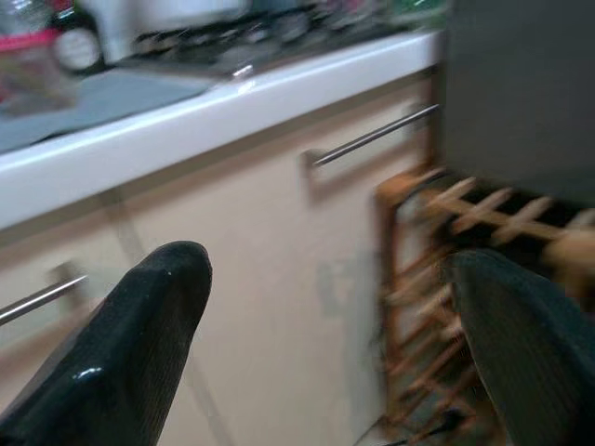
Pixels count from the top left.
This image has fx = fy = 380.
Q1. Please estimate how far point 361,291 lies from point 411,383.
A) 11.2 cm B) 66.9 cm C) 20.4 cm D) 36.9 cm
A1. D)

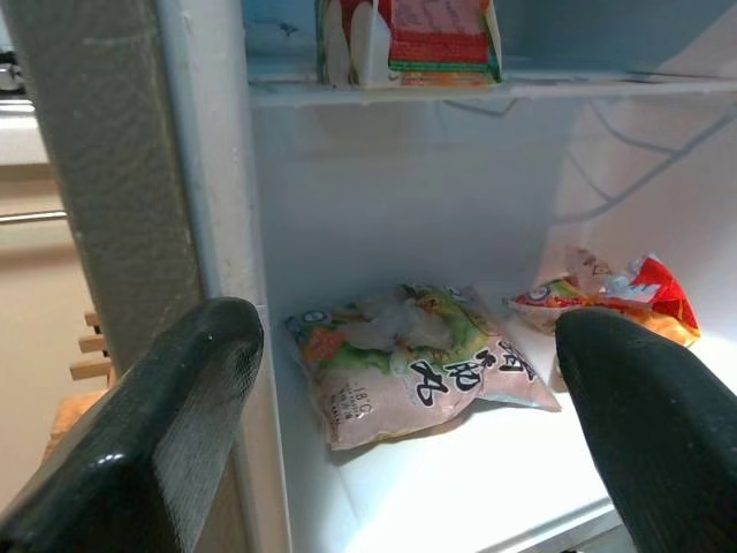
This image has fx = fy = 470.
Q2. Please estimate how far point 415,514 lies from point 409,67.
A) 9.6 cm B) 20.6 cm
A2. B)

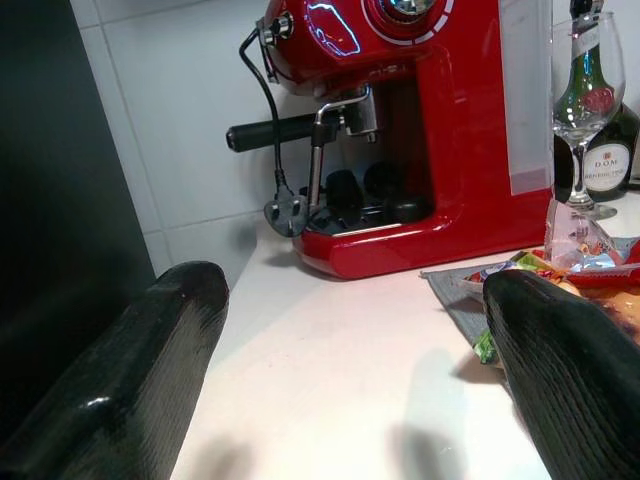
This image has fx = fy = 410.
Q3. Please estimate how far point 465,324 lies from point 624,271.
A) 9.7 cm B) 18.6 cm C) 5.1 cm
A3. A)

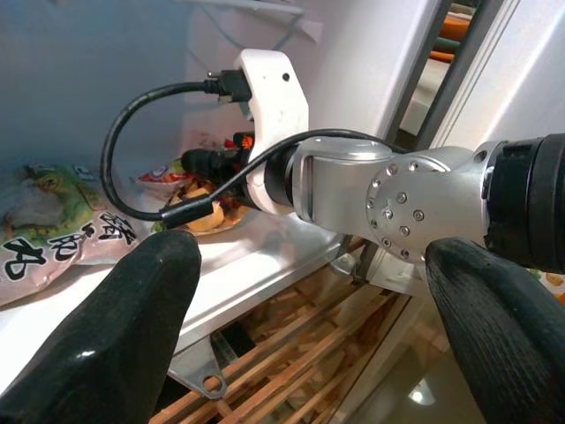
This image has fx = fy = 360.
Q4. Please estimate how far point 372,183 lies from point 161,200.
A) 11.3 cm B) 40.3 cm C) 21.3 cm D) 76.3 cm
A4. C)

